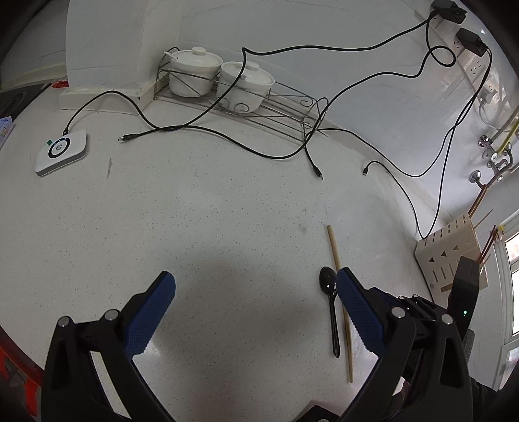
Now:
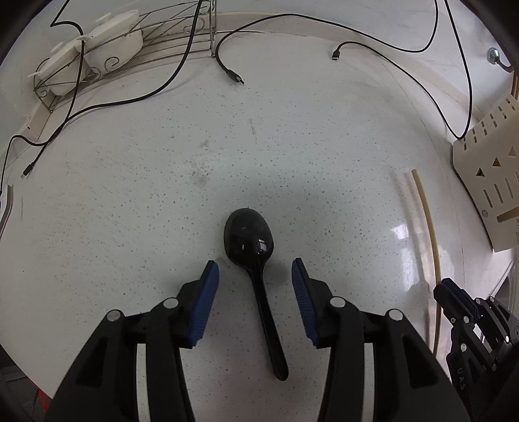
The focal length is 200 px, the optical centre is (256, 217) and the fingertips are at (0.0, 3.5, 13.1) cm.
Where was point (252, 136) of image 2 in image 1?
[325, 215]
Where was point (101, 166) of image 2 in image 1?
[235, 189]
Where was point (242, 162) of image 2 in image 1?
[321, 228]
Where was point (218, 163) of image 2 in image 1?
[311, 224]
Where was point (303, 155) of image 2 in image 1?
[345, 232]
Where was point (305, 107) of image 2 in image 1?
[347, 205]
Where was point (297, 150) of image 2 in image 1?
[342, 229]
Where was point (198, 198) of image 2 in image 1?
[302, 238]
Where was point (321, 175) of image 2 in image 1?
[351, 247]
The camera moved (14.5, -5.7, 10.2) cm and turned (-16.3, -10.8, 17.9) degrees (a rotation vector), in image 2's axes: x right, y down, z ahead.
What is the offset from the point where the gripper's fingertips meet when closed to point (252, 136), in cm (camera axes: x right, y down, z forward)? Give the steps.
Match in image 1: (325, 215)
Lens distortion: small
Without the rotation = (325, 215) rotated by (16.3, 10.8, -17.9) degrees = (362, 123)
Parallax in x = 362 - 252 = 110 px
Pixels from centre = 362 - 256 = 106 px
Depth = (focal length · move right - pixels from centre · move ahead) / parallax = (200 · 14.5 - 106 · 10.2) / 110 = (2900 - 1081.2) / 110 = 1818.8 / 110 = 16.5 cm
Right of the camera ≈ -0.4 cm
Down from the camera ≈ -7.2 cm
From the fingertips = (right, down, depth) - fingertips = (-0.4, -7.2, 16.5) - (0.0, 3.5, 13.1) = (-0.4, -10.7, 3.4) cm
Between the fingers? no
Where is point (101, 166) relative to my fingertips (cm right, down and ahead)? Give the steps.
Match in image 1: (235, 189)
Lens distortion: too large to triangulate
Depth by eye ≈ 14.2 cm
Right of the camera ≈ -14.7 cm
Down from the camera ≈ -4.9 cm
From the fingertips = (right, down, depth) - fingertips = (-14.7, -4.9, 14.2) - (0.0, 3.5, 13.1) = (-14.7, -8.4, 1.1) cm
Between the fingers? no
